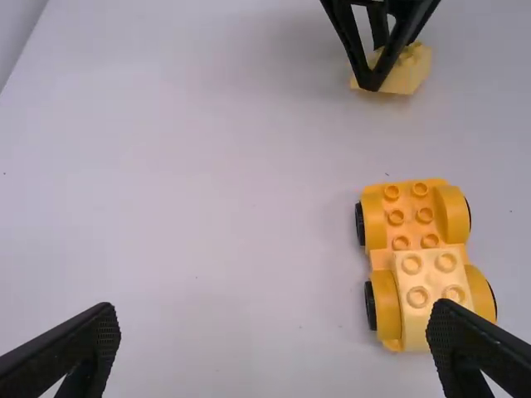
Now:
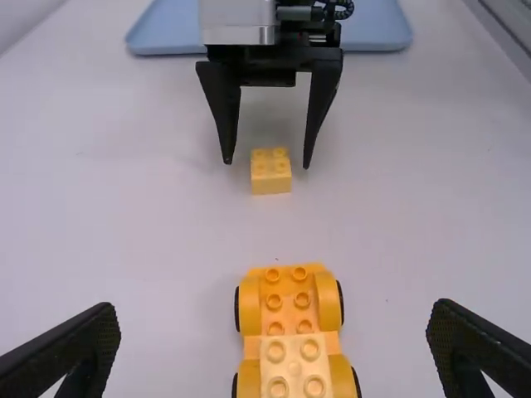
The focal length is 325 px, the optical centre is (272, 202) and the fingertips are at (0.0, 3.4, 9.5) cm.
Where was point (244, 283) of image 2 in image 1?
[365, 200]
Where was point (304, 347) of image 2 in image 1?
[440, 260]
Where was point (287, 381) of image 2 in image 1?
[428, 290]
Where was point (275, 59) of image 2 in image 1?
out of view
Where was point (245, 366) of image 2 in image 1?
[377, 276]
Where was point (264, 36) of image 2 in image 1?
out of view
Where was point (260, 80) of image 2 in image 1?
out of view
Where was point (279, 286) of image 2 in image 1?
[400, 202]
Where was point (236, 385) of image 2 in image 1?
[371, 292]
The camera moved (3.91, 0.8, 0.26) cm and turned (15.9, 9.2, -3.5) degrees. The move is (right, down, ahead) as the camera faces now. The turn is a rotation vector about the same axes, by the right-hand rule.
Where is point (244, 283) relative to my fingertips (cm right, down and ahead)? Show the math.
Same point in image 1: (365, 200)
Lens distortion: small
With the camera's turn undone = (365, 200) rotated by (-15.9, -9.2, 3.5) degrees = (310, 295)
Parallax in x = 310 - 244 = 66 px
Pixels from centre = 310 - 272 = 38 px
Depth = (focal length * move right - pixels from centre * move ahead) / parallax = (325 * 3.91 - 38 * 0.26) / 66 = (1270.75 - 9.88) / 66 = 1260.87 / 66 = 19.1 cm
Right of the camera = (x - centre x) * depth / focal length = (244 - 272) * 19.1 / 325 = -1.6 cm
Down from the camera = (y - centre y) * depth / focal length = (283 - 202) * 19.1 / 325 = 4.8 cm
From the fingertips = (right, down, depth) - fingertips = (-1.6, 4.8, 19.1) - (0.0, 3.4, 9.5) = (-1.6, 1.4, 9.6) cm
Would closing now pinch that exact spot? no
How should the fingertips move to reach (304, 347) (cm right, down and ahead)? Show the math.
Same point in image 1: (440, 260)
Lens distortion: small
With the camera's turn undone = (440, 260) rotated by (-15.9, -9.2, 3.5) degrees = (384, 362)
Parallax in x = 384 - 304 = 80 px
Pixels from centre = 384 - 272 = 112 px
Depth = (focal length * move right - pixels from centre * move ahead) / parallax = (325 * 3.91 - 112 * 0.26) / 80 = (1270.75 - 29.12) / 80 = 1241.63 / 80 = 15.5 cm
Right of the camera = (x - centre x) * depth / focal length = (304 - 272) * 15.5 / 325 = 1.5 cm
Down from the camera = (y - centre y) * depth / focal length = (347 - 202) * 15.5 / 325 = 6.9 cm
From the fingertips = (right, down, depth) - fingertips = (1.5, 6.9, 15.5) - (0.0, 3.4, 9.5) = (1.5, 3.5, 6.0) cm
Would closing now pinch that exact spot? no
